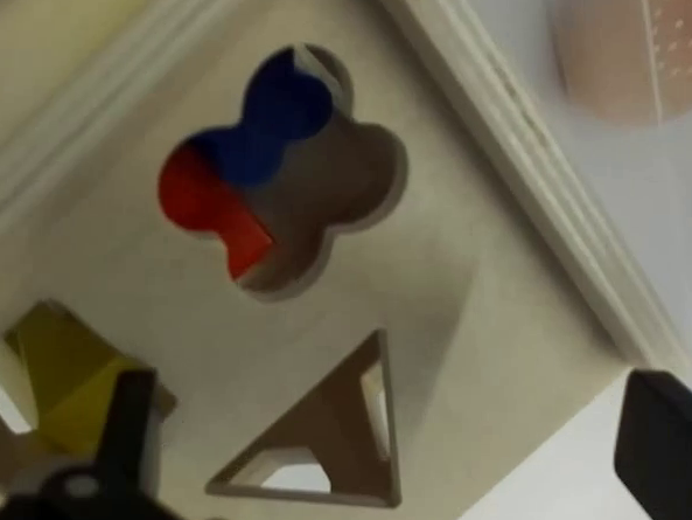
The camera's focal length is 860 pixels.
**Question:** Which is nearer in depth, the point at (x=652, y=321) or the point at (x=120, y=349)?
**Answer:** The point at (x=120, y=349)

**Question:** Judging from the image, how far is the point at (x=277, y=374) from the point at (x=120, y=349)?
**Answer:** 1 in

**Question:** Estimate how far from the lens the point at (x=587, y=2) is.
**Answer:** 11 in

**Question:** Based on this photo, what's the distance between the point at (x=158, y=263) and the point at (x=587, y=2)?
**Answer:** 8 in

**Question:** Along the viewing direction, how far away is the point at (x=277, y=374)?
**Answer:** 6 in

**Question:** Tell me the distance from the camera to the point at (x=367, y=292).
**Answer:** 6 in

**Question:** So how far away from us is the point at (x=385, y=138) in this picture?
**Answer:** 6 in

